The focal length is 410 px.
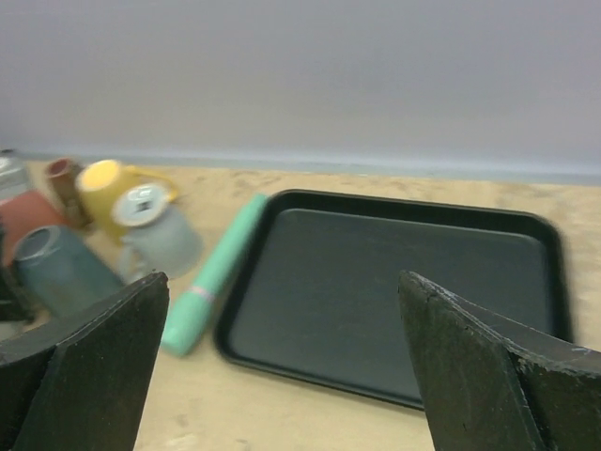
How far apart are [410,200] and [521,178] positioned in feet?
0.52

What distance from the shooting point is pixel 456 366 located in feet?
0.33

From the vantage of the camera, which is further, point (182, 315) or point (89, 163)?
point (89, 163)

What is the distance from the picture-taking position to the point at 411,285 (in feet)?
0.44

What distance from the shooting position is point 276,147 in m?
0.62

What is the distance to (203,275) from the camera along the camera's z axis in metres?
0.46

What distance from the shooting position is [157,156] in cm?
68.5

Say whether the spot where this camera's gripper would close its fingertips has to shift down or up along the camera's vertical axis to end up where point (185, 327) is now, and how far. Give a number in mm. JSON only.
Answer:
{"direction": "down", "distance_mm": 77}

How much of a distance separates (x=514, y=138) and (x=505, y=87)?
0.247 feet

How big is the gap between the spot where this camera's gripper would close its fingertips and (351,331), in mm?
297

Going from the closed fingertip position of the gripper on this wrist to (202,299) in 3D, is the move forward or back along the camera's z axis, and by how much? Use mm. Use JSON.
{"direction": "forward", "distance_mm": 289}

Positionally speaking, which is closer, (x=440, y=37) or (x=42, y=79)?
(x=440, y=37)

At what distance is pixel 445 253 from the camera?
0.47 metres

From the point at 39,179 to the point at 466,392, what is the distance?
77.4cm

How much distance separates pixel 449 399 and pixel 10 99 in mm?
812

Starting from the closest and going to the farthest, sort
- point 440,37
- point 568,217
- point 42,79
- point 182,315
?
point 182,315
point 440,37
point 568,217
point 42,79

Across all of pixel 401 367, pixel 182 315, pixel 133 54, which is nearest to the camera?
pixel 401 367

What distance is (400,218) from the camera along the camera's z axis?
20.08 inches

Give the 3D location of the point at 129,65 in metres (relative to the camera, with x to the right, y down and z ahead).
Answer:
(-0.242, -0.225, 0.564)

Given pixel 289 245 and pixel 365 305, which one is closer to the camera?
pixel 365 305

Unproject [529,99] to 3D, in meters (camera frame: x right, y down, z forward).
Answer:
(0.264, -0.146, 0.481)

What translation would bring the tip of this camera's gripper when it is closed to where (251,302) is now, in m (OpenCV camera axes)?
(-0.049, 0.060, 0.317)

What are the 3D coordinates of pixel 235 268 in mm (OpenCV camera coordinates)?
(-79, 51, 486)

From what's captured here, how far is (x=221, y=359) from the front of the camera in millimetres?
427

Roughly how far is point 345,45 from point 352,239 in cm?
22.7

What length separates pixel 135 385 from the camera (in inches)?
4.54

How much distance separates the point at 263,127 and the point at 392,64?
202 mm
